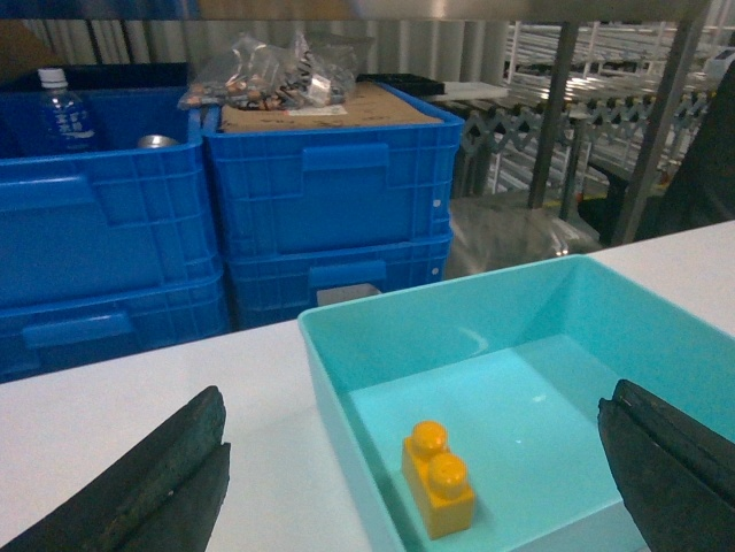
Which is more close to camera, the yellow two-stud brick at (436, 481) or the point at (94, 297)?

The yellow two-stud brick at (436, 481)

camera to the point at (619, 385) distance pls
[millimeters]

About 99 millimeters

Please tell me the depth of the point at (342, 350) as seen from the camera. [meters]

About 0.425 meters

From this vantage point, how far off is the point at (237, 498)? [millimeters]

About 352 millimeters

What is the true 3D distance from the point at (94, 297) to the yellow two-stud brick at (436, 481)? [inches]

About 16.7 inches

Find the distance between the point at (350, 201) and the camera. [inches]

About 23.3 inches

